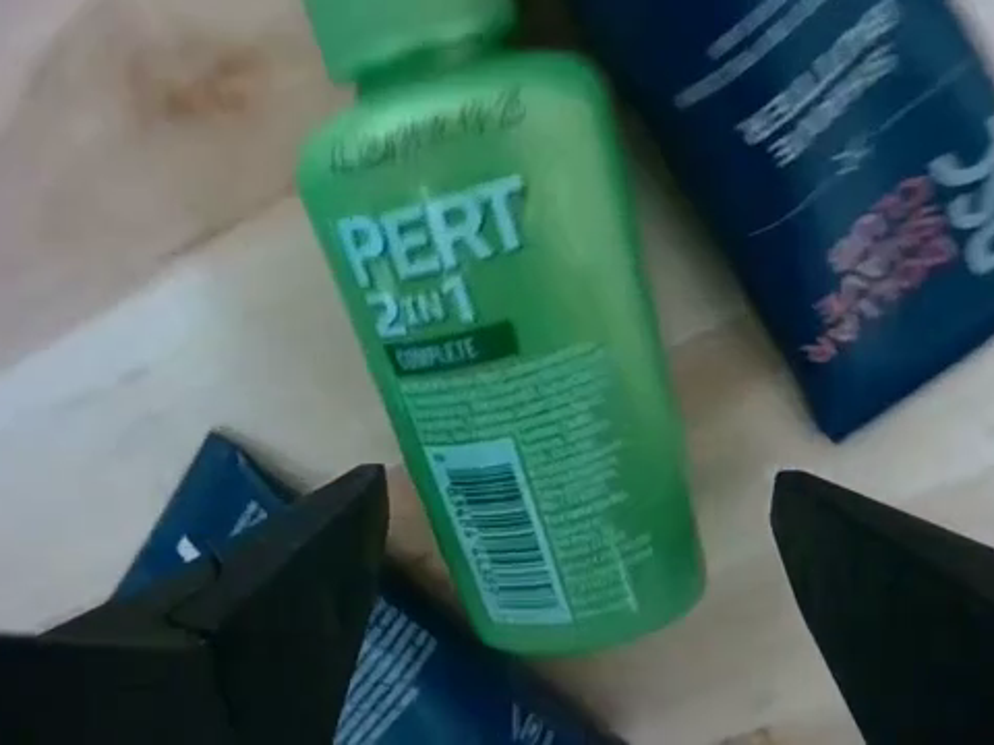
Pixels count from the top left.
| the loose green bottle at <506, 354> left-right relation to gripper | left |
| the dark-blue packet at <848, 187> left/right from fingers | right: 2.9 centimeters |
